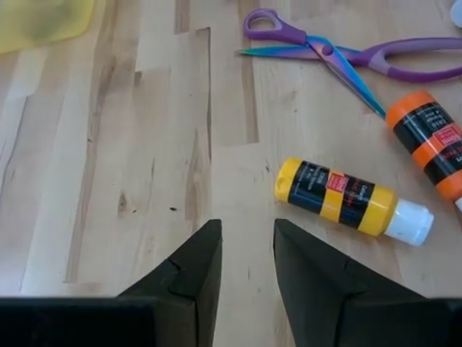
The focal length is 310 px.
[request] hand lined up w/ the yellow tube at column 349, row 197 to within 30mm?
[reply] no
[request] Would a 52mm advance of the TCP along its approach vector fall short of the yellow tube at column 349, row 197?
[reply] yes
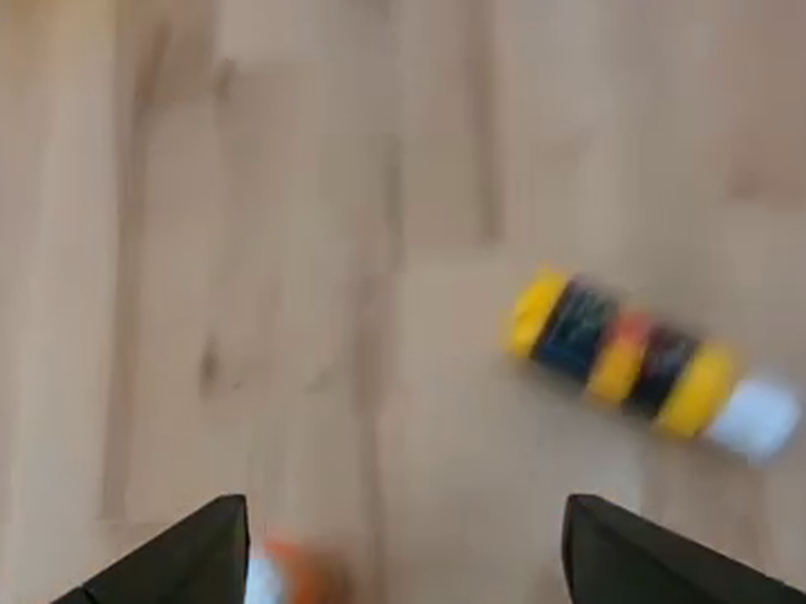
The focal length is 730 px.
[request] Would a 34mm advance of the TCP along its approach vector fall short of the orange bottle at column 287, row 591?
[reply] yes
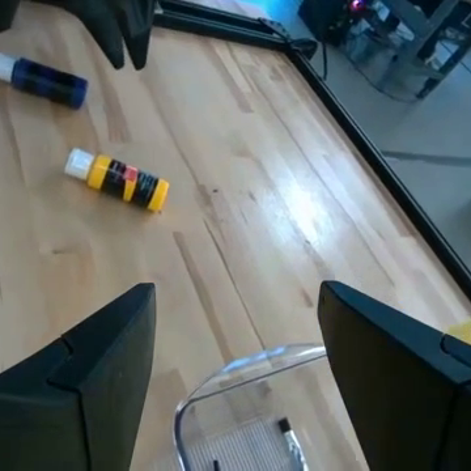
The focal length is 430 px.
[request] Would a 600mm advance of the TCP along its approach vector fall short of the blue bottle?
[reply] no
